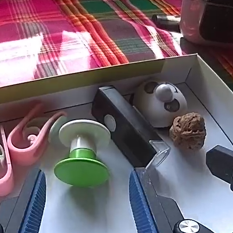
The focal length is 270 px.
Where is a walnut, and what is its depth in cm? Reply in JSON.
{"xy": [188, 129], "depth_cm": 18.0}
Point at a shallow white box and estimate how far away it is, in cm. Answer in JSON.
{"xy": [87, 230], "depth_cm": 15.2}
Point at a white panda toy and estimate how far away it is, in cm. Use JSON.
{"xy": [159, 101], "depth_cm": 20.5}
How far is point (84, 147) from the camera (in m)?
0.162
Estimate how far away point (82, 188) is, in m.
0.170
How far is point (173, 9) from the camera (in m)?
0.370
